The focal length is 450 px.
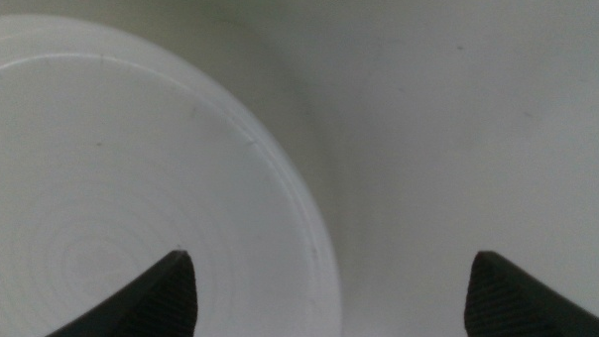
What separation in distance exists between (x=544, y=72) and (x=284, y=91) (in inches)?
3.39

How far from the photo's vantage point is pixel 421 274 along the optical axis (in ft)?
0.560

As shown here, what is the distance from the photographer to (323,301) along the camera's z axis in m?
0.174

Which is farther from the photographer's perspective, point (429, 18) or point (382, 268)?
point (382, 268)

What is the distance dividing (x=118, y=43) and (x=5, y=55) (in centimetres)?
4.3

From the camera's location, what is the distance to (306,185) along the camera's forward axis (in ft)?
0.534

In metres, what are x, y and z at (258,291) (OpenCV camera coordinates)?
(-0.016, 0.049, 0.178)

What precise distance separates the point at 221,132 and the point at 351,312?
88 mm

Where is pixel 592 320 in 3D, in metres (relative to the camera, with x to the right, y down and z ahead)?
(0.053, 0.028, 0.081)

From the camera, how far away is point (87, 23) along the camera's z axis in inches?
6.01

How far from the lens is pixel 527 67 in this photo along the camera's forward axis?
0.146m

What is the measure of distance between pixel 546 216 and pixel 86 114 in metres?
0.169

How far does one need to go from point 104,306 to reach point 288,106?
90 millimetres

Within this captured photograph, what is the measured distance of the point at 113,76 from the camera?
0.158 metres

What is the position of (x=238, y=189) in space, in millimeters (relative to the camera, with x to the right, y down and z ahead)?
(-23, 8, 166)

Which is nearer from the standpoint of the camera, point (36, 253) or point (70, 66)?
point (70, 66)

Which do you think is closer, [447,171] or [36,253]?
[447,171]

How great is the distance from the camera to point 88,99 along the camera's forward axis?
0.162m

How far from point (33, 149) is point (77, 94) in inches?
1.14

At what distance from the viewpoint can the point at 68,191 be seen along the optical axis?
6.82 inches

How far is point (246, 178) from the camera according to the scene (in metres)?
0.165
